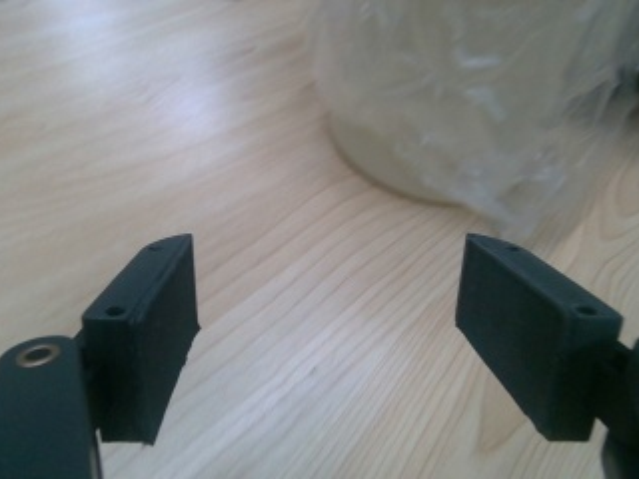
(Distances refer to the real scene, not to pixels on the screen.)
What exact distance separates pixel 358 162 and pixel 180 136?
11.0cm

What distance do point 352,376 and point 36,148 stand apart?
0.707 feet

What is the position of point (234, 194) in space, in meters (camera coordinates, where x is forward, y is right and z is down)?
(0.236, -0.047, -0.025)

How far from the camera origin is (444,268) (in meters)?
0.224

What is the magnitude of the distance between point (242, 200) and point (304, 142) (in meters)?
0.066

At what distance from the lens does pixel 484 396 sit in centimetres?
18.3

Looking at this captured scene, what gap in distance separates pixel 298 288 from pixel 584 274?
152 mm

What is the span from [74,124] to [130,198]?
7.8cm

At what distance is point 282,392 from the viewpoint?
169 millimetres

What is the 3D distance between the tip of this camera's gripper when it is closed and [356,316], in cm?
8.9

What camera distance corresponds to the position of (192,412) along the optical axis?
159 millimetres

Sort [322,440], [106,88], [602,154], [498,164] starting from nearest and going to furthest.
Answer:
[322,440]
[498,164]
[106,88]
[602,154]

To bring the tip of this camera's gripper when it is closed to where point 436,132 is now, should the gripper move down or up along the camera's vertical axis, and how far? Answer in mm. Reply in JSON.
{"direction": "up", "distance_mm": 57}

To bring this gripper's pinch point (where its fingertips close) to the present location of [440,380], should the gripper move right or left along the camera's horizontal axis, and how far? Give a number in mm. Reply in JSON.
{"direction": "right", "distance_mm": 50}

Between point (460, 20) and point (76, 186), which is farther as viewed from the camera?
point (76, 186)

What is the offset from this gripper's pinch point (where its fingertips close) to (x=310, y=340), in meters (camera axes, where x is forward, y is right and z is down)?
(0.072, -0.004, 0.036)

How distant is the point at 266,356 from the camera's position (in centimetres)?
17.8

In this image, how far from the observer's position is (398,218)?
9.57 inches

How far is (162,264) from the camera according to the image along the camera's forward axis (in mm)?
85

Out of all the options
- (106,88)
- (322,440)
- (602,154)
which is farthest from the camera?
(602,154)

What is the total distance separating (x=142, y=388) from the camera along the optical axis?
6.9 centimetres

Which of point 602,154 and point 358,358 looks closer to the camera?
point 358,358

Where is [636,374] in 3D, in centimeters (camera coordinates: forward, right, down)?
(6.6, 4.6, 2.0)

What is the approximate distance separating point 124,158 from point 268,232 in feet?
0.324

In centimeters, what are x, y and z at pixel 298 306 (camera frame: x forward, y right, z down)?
(19.6, -1.0, 3.0)

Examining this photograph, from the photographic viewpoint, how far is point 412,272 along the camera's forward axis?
0.219m

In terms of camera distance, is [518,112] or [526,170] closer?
[518,112]
